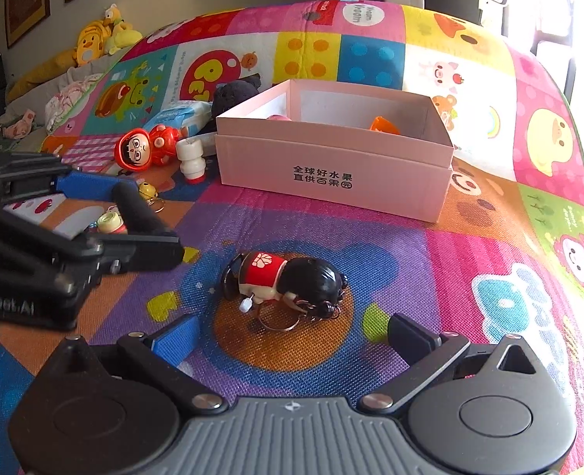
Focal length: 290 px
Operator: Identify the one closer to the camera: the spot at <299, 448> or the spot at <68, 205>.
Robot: The spot at <299, 448>.
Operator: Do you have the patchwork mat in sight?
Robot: Yep.
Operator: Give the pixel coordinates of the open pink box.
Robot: <334, 167>
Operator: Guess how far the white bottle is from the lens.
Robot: ~25.8 cm.
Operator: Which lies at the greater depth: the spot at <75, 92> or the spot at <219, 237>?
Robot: The spot at <75, 92>.
